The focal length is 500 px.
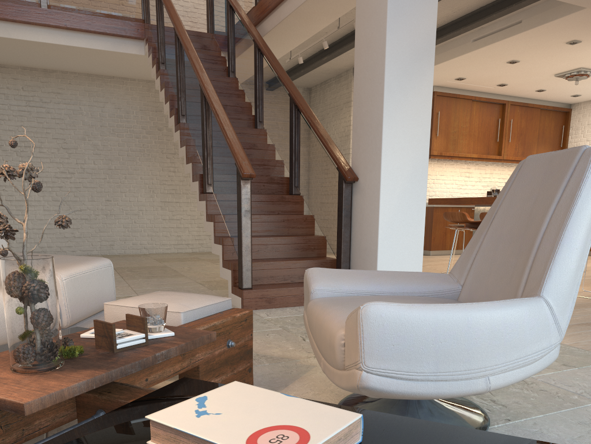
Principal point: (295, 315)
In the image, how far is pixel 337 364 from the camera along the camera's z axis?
159 cm

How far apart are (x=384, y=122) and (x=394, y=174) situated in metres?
0.39

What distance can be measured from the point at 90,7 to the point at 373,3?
4665 mm

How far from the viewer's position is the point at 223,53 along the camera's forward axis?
6.82 metres

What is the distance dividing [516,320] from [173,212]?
8.17 m

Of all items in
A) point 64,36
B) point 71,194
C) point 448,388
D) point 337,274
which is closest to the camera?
point 448,388

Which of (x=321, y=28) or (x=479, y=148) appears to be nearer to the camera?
(x=321, y=28)

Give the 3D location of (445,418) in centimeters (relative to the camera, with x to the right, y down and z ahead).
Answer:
(54, 37, 181)

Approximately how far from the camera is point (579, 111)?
31.5 feet

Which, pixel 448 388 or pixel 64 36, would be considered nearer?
pixel 448 388

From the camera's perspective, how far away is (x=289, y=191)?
5146 mm

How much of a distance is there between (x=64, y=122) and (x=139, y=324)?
7.86 meters

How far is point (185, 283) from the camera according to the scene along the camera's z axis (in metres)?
5.37

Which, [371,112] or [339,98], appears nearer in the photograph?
[371,112]

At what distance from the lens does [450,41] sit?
6874 millimetres

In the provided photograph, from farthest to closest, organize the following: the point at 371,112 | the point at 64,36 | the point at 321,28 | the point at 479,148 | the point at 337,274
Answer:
the point at 479,148 > the point at 64,36 > the point at 321,28 > the point at 371,112 > the point at 337,274

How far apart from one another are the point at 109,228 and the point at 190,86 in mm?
4159

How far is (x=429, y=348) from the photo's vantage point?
139cm

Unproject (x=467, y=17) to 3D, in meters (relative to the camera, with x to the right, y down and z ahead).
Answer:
(2.03, -3.52, 5.94)

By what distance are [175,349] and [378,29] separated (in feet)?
10.8

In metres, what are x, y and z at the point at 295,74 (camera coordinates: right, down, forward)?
(0.00, -3.87, 8.08)

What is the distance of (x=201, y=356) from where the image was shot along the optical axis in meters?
1.85

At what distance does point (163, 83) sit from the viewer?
600cm
